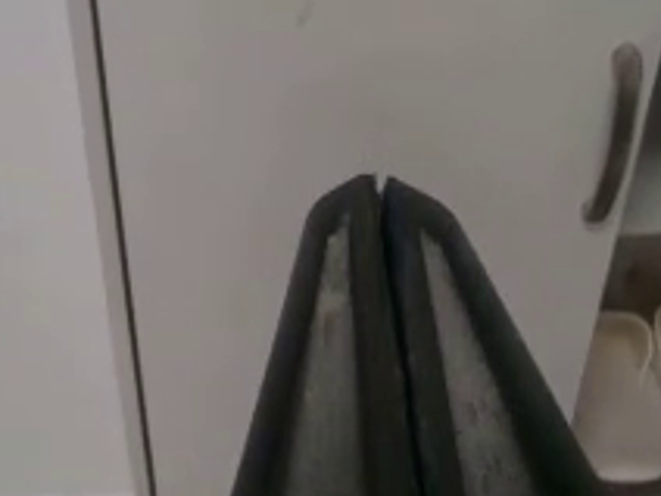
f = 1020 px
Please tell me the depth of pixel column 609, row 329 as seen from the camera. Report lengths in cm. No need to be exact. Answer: 71 cm
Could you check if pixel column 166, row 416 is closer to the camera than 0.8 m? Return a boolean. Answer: true
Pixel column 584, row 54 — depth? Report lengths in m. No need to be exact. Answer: 0.40 m
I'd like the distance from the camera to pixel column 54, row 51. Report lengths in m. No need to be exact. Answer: 0.64 m
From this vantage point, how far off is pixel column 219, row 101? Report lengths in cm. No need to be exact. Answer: 39 cm
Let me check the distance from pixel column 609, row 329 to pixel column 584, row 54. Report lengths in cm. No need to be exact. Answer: 35 cm
